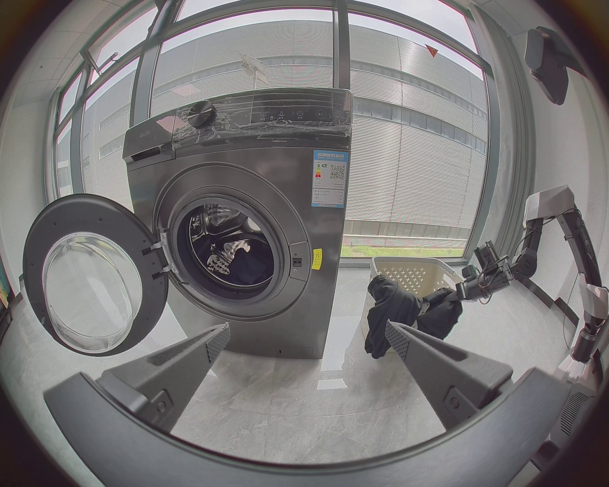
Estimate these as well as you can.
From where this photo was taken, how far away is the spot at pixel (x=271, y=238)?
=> 0.365 metres.
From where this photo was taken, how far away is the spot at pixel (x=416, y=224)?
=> 1.177 metres.
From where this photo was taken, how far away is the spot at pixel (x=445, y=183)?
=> 1.035 metres.
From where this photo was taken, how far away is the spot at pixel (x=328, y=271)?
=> 0.393 metres.
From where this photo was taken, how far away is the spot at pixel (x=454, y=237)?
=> 1.227 metres.
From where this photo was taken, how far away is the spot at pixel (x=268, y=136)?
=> 0.270 metres.
